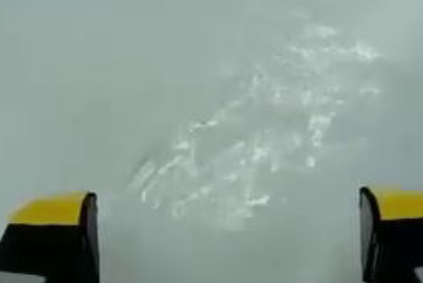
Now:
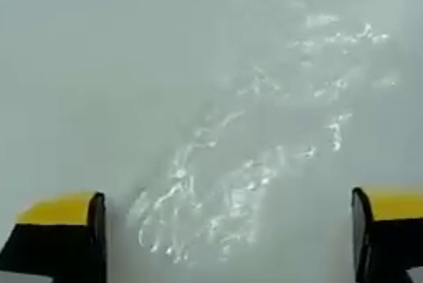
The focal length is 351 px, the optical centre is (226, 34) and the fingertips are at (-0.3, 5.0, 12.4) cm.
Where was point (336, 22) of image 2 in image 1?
[337, 35]
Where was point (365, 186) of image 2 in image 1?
[372, 186]
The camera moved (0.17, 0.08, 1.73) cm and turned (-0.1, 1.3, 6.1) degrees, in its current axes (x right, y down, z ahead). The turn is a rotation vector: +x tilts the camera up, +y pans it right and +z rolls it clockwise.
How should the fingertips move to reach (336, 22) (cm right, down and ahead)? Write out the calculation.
Same point in image 1: (337, 35)
Lens distortion: small
Corrected for the turn = (337, 35) rotated by (0.1, -1.3, -6.1) degrees = (328, 23)
Parallax in x = 328 - 336 = -8 px, too small to triangulate
Depth by eye: about 22.4 cm
Right of the camera: about 7.3 cm
Down from the camera: about -0.8 cm
From the fingertips = (right, down, depth) - fingertips = (7.3, -0.8, 22.4) - (-0.3, 5.0, 12.4) = (7.6, -5.8, 10.0) cm
Would closing now pinch that exact spot? no
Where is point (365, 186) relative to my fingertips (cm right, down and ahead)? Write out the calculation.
Same point in image 1: (372, 186)
Lens distortion: too large to triangulate
Depth by eye: about 13.3 cm
Right of the camera: about 6.0 cm
Down from the camera: about 6.5 cm
From the fingertips = (right, down, depth) - fingertips = (6.0, 6.5, 13.3) - (-0.3, 5.0, 12.4) = (6.3, 1.5, 0.9) cm
Would closing now pinch that exact spot? no
